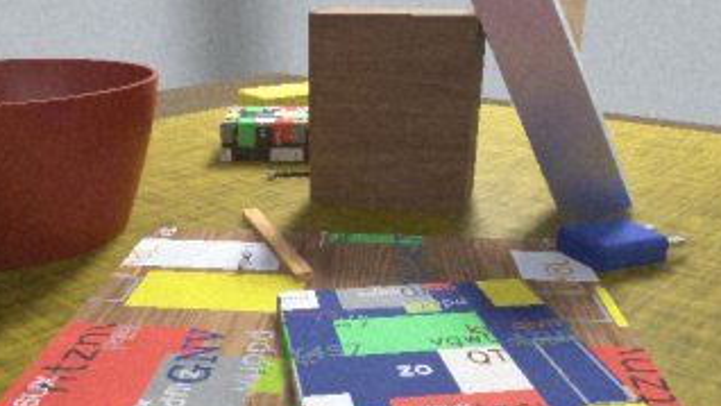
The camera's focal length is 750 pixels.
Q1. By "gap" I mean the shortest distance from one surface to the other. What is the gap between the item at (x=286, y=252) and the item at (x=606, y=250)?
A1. 0.147 m.

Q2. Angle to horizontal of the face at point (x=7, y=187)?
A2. 74 degrees.

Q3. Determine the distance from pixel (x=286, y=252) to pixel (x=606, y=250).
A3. 0.173 m.

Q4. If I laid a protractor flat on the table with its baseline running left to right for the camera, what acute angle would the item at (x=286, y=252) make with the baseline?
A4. 68 degrees.

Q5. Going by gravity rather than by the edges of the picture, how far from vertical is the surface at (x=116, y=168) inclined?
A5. 17 degrees.

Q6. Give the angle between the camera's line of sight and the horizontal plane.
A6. 17 degrees.

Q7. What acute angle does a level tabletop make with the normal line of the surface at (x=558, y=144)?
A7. 0 degrees.

